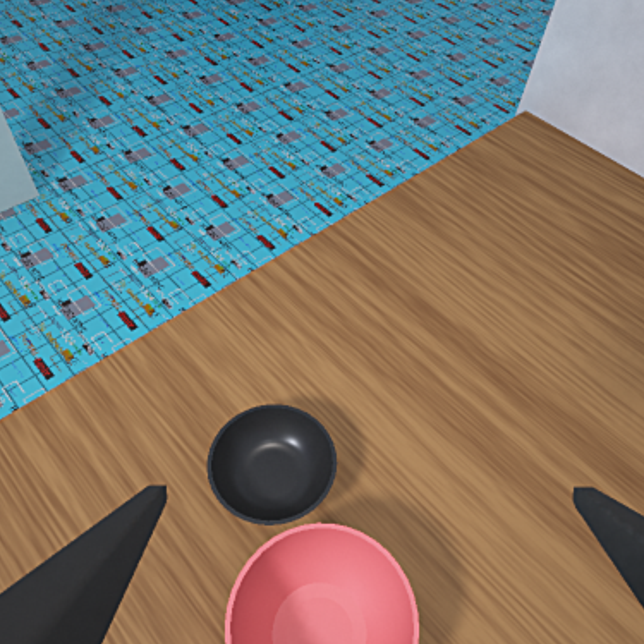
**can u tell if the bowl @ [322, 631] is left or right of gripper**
left

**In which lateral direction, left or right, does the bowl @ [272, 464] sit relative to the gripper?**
left

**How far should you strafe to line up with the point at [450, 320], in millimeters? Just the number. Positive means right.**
100

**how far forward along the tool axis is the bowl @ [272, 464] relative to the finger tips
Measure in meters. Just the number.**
0.270

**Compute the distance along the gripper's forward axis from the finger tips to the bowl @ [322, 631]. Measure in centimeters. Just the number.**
18.9

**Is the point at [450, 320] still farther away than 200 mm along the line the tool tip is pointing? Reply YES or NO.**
YES.

